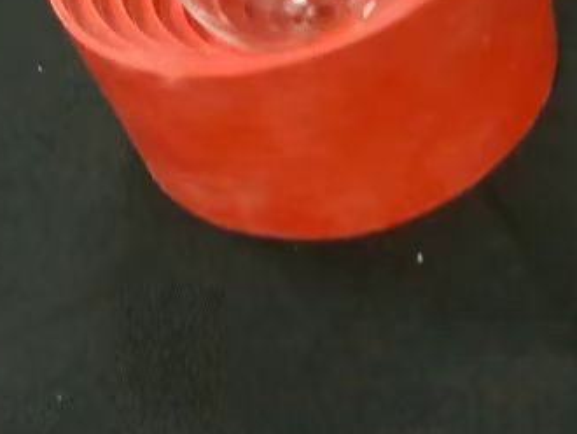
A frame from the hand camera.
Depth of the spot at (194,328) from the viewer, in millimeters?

206 millimeters.

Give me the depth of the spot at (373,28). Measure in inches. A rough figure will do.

7 inches.

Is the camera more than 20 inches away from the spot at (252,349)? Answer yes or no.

No.

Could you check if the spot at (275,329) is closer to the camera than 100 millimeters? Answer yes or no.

No.

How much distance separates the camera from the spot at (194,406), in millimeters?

196 millimeters.

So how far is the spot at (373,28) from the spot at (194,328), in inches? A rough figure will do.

3 inches.

